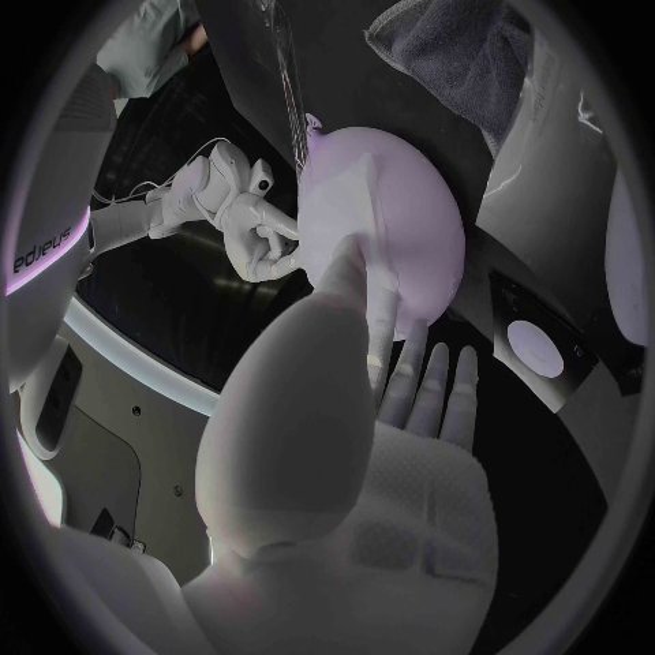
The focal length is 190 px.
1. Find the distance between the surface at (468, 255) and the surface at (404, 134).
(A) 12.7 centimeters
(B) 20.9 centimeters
A
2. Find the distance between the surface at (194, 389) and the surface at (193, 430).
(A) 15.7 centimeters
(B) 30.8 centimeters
B
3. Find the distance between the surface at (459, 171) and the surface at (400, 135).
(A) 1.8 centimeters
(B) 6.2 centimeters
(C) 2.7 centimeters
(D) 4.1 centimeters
B
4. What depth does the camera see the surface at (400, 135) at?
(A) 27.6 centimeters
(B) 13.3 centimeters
B
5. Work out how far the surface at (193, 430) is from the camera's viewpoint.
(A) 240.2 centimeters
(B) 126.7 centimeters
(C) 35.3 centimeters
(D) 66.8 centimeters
B
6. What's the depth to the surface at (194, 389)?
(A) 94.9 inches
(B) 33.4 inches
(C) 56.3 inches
C
